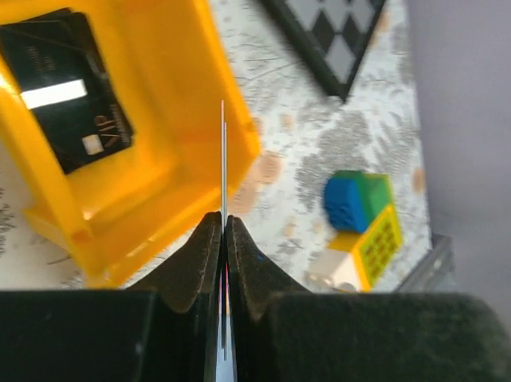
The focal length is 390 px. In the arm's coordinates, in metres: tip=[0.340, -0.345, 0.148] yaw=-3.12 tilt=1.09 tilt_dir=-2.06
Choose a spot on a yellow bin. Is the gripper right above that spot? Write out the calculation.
Yellow bin: pixel (113, 211)
Going straight down, the gripper lands at: (87, 207)
Error right in the picture ≈ 0.016 m
Error up in the picture ≈ -0.002 m
Picture right, in the arm's axes = (cos(yaw), sin(yaw)) = (cos(-3.12), sin(-3.12)) = (-1.000, -0.022)
Picture up, in the arm's axes = (-sin(yaw), cos(yaw)) = (0.022, -1.000)
Move = error right · picture right + error up · picture up = 0.016 · (-1.000, -0.022) + (-0.002) · (0.022, -1.000) = (-0.016, 0.002) m
Goal = tip + move = (0.340, -0.345) + (-0.016, 0.002) = (0.324, -0.343) m
Distance to move = √((-0.016)² + 0.002²) = 0.016 m
Lined up (within 0.02 m)? 0.016 < 0.02, so yes
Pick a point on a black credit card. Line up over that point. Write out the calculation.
Black credit card: pixel (50, 51)
Going straight down, the gripper lands at: (87, 207)
Error right in the picture ≈ -0.027 m
Error up in the picture ≈ 0.090 m
Picture right, in the arm's axes = (cos(yaw), sin(yaw)) = (cos(-3.12), sin(-3.12)) = (-1.000, -0.022)
Picture up, in the arm's axes = (-sin(yaw), cos(yaw)) = (0.022, -1.000)
Move = error right · picture right + error up · picture up = -0.027 · (-1.000, -0.022) + 0.090 · (0.022, -1.000) = (0.029, -0.089) m
Goal = tip + move = (0.340, -0.345) + (0.029, -0.089) = (0.369, -0.434) m
Distance to move = √(0.029² + (-0.089)²) = 0.094 m
Lined up before the move (within 0.02 m)? 0.094 ≥ 0.02, so no
